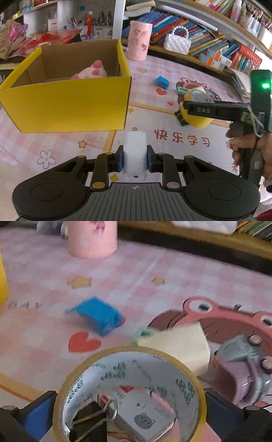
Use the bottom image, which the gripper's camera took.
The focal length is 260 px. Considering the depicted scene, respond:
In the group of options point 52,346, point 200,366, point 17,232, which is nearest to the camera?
point 200,366

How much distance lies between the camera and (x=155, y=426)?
0.171m

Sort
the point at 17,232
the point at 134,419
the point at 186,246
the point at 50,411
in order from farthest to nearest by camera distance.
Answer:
the point at 17,232 > the point at 186,246 > the point at 134,419 > the point at 50,411

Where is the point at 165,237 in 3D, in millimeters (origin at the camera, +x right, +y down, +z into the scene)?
(59, -187, 487)

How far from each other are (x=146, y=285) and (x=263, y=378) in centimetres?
21.7

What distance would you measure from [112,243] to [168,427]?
1.097 ft

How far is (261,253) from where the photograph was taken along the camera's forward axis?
16.42 inches

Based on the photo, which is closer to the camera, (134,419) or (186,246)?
(134,419)

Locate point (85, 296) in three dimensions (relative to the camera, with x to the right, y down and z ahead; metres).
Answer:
(-0.065, -0.044, 0.325)

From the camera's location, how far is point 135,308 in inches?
12.20

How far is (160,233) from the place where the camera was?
487 mm

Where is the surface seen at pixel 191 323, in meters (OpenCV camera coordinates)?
(0.064, -0.009, 0.294)

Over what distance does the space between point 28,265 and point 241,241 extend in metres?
0.378

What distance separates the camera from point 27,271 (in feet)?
1.244

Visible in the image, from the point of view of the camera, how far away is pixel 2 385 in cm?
20.9

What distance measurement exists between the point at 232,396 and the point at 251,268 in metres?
0.332

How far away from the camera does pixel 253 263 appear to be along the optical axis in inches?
17.34

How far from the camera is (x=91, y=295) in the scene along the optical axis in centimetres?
33.0

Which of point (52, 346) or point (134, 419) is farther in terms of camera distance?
point (52, 346)

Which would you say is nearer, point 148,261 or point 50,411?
point 50,411

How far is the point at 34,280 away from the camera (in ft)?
1.173

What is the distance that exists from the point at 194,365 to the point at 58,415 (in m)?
0.109

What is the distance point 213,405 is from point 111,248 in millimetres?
361
